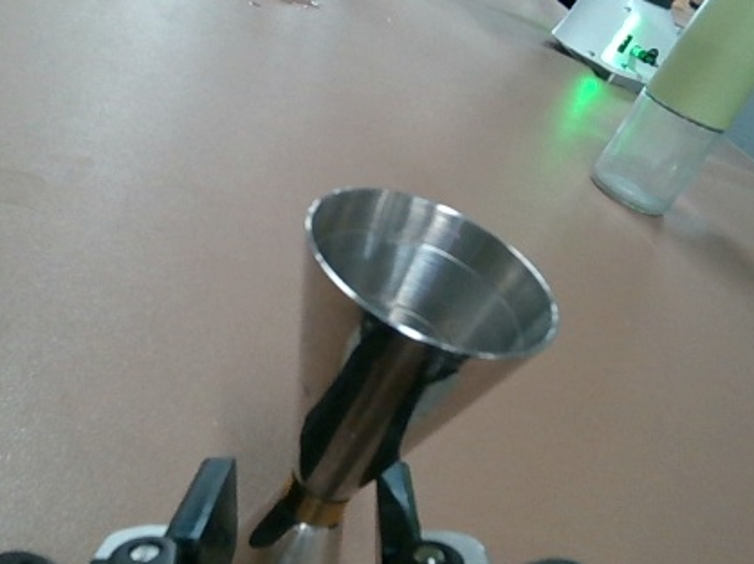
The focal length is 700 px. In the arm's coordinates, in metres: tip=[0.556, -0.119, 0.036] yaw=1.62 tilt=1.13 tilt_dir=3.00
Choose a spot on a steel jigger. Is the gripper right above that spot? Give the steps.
Steel jigger: at (388, 415)
Where the gripper would land: (304, 522)
Offset right in the picture ~ -0.004 m
Offset up in the picture ~ -0.019 m (measured in the arm's xy plane; from this camera angle, the point appears above the landing spot)
Picture right, in the arm's axes = (cos(yaw), sin(yaw)) = (cos(1.62), sin(1.62)) = (-0.049, 0.999)
Picture up, in the arm's axes = (-sin(yaw), cos(yaw)) = (-0.999, -0.049)
Move = offset right * picture right + offset up * picture up = -0.004 * (-0.049, 0.999) + (-0.019) * (-0.999, -0.049) = (0.019, -0.003) m
Target = tip + move = (0.556, -0.119) + (0.019, -0.003) = (0.575, -0.122) m
Distance to move = sqrt(0.019**2 + (-0.003)**2) = 0.019 m
Lined up (within 0.02 m)? 0.019 < 0.02, so yes
